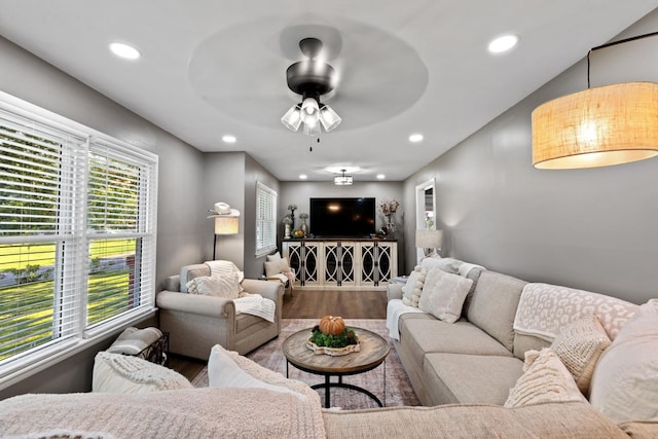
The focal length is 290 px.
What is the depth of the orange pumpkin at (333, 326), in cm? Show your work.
Edge pixels: (318, 325), (345, 325)
Actual size ≈ 19.5 cm
Size in pixels = 345 - 318 = 27 px
Distance = focal length · actual size / size in pixels = 290 · 19.5 / 27 = 209.4 cm
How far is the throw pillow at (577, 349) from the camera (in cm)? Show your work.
Edge pixels: (553, 340), (588, 392)
Actual size ≈ 26.5 cm
Size in pixels = √((588 - 553)² + (392 - 340)²) = 63 px
Distance = focal length · actual size / size in pixels = 290 · 26.5 / 63 = 122.0 cm
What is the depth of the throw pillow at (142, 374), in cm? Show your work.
Edge pixels: (92, 386), (193, 386)
Actual size ≈ 32.1 cm
Size in pixels = 193 - 92 = 101 px
Distance = focal length · actual size / size in pixels = 290 · 32.1 / 101 = 92.2 cm
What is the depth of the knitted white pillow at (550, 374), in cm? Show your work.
Edge pixels: (504, 402), (587, 402)
Actual size ≈ 31.4 cm
Size in pixels = 587 - 504 = 83 px
Distance = focal length · actual size / size in pixels = 290 · 31.4 / 83 = 109.7 cm
